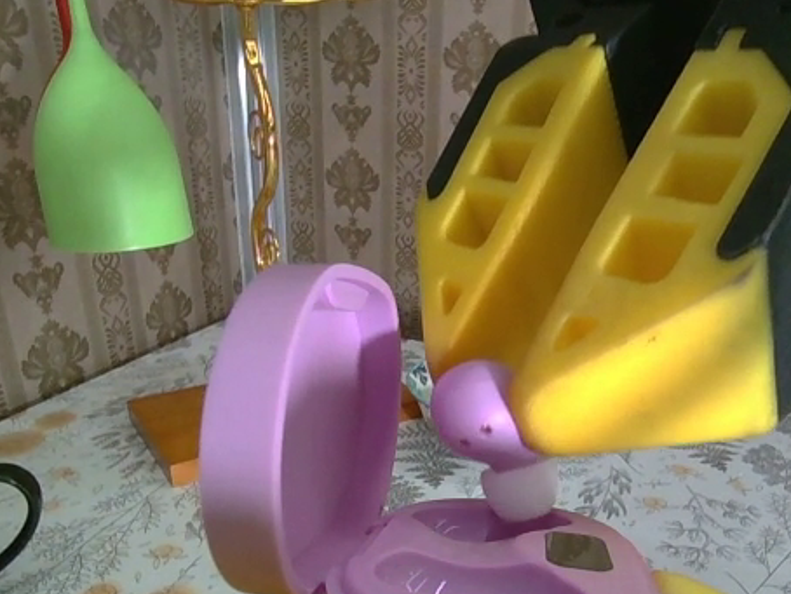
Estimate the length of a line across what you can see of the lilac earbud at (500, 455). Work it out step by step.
Physical size ≈ 2.5 cm
Endpoints: (457, 366), (530, 518)
Size in pixels = √((530 − 457)² + (518 − 366)²) = 169 px
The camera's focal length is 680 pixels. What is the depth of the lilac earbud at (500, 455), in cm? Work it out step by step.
Depth = focal length × physical size / size in pixels = 680 × 2.5 / 169 = 10.1 cm
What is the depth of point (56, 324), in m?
0.596
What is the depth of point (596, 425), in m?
0.096
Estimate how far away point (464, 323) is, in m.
0.107
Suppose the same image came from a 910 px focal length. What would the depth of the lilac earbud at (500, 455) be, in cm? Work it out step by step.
Depth = focal length × physical size / size in pixels = 910 × 2.5 / 169 = 13.5 cm
